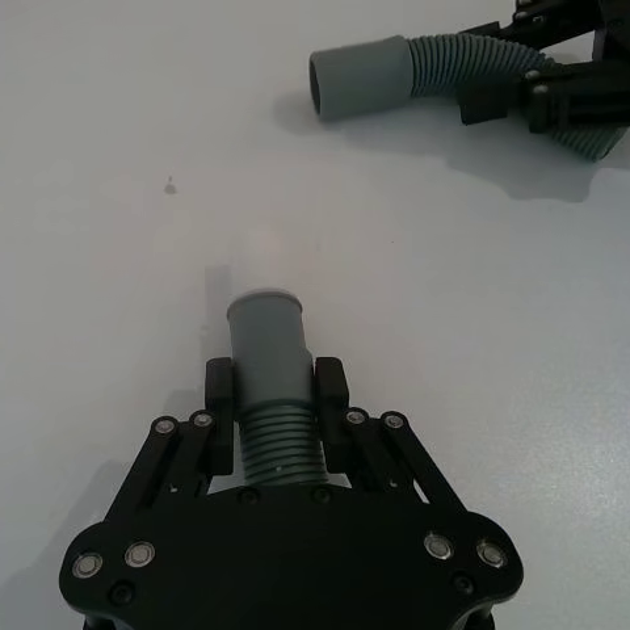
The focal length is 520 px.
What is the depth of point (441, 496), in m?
0.111
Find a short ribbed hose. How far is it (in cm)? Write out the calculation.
Location: (273, 444)
Edges: (237, 393), (313, 384)
Apparent size = √((313 − 237)² + (393 − 384)²) = 77 px
Physical size ≈ 2.1 cm
Distance = focal length × physical size ÷ apparent size = 520 × 2.1 ÷ 77 = 14.2 cm
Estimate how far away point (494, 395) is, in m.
0.177
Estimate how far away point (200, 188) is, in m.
0.229
